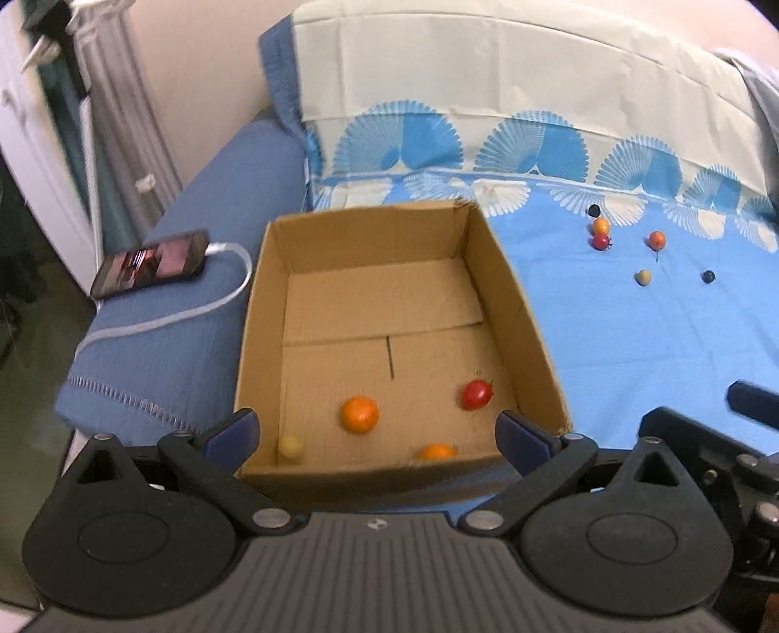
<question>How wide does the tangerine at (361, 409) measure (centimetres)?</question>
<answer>3.9 cm.</answer>
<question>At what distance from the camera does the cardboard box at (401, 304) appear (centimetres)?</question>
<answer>48.5 cm.</answer>
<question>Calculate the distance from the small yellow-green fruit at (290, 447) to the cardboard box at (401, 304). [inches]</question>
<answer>9.4 in.</answer>
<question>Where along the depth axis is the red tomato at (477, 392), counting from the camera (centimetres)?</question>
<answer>36.8 cm.</answer>
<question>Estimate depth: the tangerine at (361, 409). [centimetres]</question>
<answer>35.7 cm.</answer>
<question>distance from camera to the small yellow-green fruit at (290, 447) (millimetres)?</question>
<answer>347 mm.</answer>
